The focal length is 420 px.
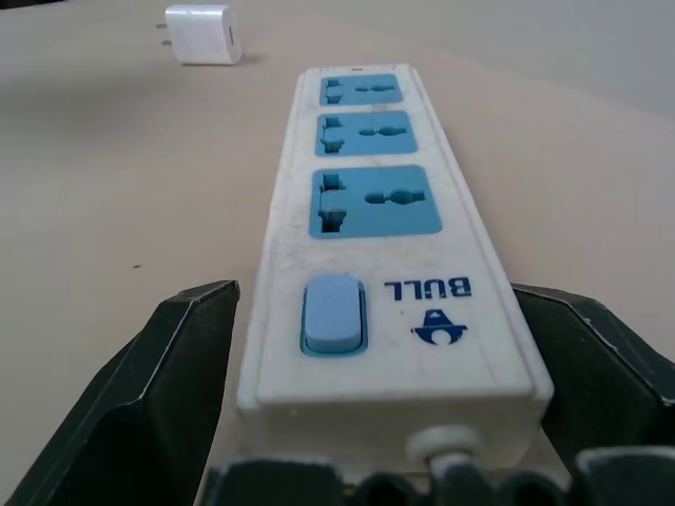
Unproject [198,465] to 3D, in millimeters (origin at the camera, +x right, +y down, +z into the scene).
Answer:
(-23, 37, 72)

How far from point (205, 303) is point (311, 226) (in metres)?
0.031

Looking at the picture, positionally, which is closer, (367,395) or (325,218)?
(367,395)

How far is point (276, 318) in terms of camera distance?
78 millimetres

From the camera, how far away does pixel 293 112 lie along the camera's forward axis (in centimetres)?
15.0

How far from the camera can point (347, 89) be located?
0.159m

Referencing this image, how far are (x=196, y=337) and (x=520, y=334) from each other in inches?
2.23

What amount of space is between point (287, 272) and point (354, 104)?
85mm

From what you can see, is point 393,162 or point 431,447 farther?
point 393,162

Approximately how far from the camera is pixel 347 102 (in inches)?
5.89

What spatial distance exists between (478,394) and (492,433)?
1.0 cm

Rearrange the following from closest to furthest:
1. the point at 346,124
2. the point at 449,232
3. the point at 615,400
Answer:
the point at 615,400 → the point at 449,232 → the point at 346,124

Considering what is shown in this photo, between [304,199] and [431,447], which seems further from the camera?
[304,199]

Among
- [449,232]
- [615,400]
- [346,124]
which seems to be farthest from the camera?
[346,124]

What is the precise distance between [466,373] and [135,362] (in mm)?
52

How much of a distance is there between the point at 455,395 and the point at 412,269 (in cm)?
2.7

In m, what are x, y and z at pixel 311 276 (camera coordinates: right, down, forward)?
(-0.004, 0.005, 0.085)

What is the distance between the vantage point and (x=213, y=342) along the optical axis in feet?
0.269

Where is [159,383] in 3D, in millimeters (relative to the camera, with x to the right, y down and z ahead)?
(-25, 19, 61)

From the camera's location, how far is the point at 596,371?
6.5 cm

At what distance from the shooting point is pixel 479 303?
0.078m

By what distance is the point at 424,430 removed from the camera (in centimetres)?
7.1

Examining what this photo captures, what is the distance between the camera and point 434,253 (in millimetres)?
89
